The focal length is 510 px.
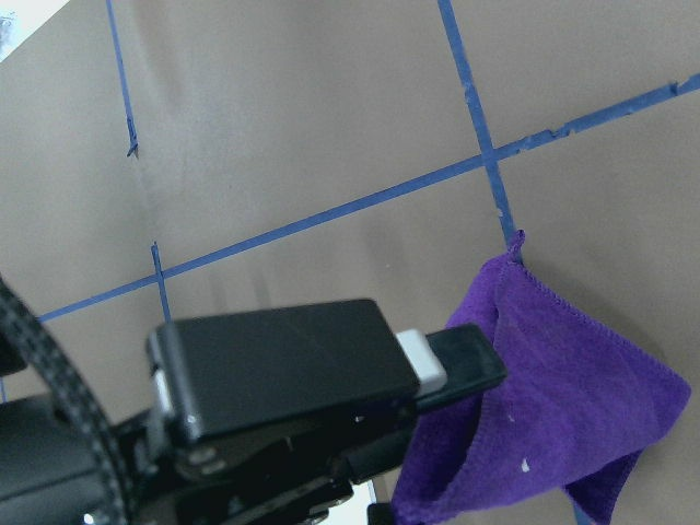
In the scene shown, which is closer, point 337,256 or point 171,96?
point 337,256

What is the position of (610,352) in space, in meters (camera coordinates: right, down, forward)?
(0.155, 0.055, 0.302)

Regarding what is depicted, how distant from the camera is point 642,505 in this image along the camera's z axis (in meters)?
0.35

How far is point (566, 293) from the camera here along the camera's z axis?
0.37 metres

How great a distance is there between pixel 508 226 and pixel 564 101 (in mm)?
100

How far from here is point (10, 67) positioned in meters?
0.76

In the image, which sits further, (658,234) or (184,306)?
(184,306)

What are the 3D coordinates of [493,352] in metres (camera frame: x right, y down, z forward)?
(0.040, 0.026, 0.143)

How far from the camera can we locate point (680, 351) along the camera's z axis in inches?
13.32

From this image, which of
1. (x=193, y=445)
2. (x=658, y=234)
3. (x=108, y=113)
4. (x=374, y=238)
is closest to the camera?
(x=193, y=445)

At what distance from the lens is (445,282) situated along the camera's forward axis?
42.2cm

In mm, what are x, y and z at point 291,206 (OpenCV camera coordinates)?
(-59, -54, 501)

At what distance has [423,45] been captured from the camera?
42.7 centimetres

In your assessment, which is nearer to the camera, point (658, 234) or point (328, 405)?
point (328, 405)

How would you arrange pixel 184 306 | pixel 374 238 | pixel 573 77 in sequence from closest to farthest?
pixel 573 77 < pixel 374 238 < pixel 184 306

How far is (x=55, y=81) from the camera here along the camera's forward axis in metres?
0.70

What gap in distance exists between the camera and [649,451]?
350 mm

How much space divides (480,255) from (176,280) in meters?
0.36

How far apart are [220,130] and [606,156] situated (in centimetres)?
38.0

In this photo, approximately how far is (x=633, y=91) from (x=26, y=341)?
38.3cm

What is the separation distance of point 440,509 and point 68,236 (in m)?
0.69

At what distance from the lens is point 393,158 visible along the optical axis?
1.455 ft

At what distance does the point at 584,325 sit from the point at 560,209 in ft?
0.34
